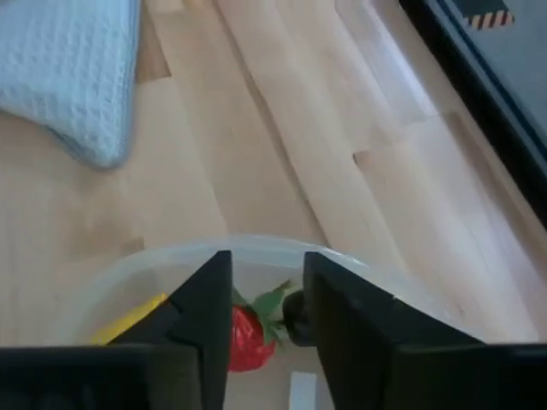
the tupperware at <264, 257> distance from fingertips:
8.2cm
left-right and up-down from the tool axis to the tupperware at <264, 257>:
right by 0.1cm, down by 3.7cm
